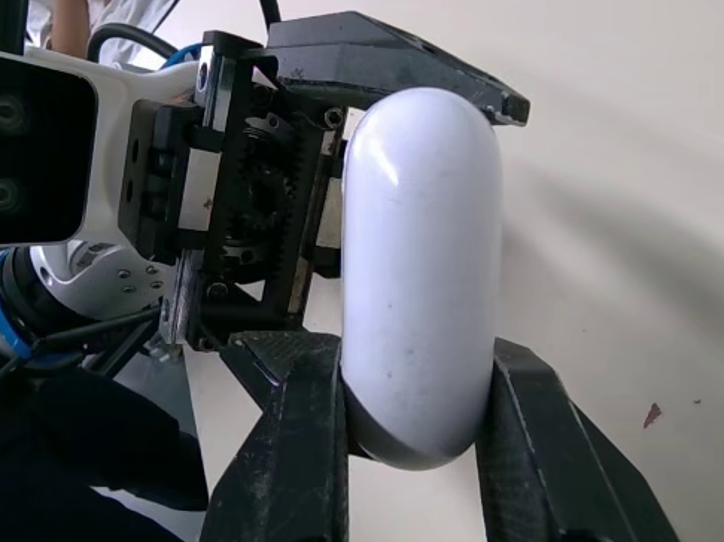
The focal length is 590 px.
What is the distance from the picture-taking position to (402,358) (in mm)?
71

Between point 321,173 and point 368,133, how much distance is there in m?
0.08

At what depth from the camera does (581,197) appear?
199 millimetres

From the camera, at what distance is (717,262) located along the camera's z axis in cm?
16.0

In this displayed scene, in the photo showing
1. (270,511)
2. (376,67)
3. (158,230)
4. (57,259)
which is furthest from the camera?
(57,259)

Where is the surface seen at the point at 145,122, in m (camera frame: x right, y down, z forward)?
(-0.054, -0.037, 0.146)

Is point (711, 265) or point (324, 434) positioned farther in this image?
point (711, 265)

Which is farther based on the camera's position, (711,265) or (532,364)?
(711,265)

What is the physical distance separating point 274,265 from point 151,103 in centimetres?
5.1

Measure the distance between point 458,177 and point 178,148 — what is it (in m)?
0.09

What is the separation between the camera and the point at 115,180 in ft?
0.50

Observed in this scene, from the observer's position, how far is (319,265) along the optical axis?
0.523 feet

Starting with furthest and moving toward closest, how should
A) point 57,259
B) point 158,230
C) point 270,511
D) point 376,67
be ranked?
point 57,259 → point 158,230 → point 376,67 → point 270,511

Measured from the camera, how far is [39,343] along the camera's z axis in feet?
0.92

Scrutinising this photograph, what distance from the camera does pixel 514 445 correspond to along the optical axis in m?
0.07

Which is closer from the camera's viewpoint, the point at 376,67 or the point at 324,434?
the point at 324,434

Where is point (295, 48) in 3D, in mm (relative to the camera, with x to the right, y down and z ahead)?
(-14, -46, 121)

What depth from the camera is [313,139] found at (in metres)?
0.15

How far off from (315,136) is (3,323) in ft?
0.71

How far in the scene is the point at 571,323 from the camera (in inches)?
7.11

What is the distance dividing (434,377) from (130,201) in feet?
0.36

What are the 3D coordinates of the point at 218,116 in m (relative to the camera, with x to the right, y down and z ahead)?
(-0.034, -0.037, 0.140)
